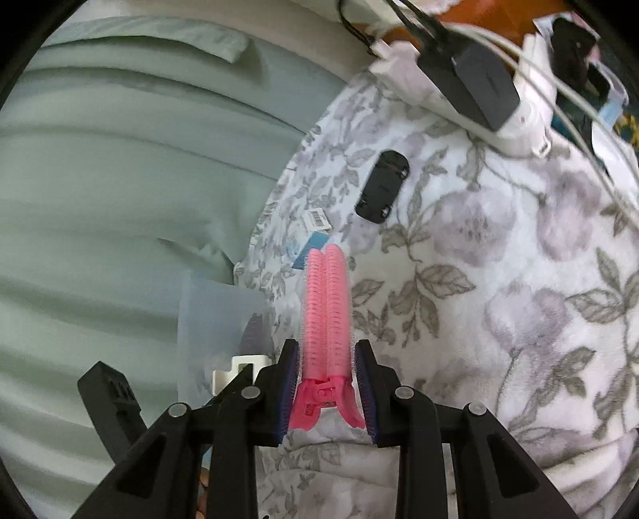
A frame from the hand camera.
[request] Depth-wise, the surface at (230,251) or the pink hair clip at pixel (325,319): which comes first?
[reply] the pink hair clip at pixel (325,319)
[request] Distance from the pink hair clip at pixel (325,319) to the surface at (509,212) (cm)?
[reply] I get 14.5 cm.
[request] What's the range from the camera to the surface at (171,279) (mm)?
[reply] About 547 mm.
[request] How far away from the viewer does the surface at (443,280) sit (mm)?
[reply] About 173 mm from the camera.
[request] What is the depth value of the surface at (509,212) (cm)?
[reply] Roughly 13.0 cm from the viewpoint.
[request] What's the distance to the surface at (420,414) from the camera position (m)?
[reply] 0.066 m or so.
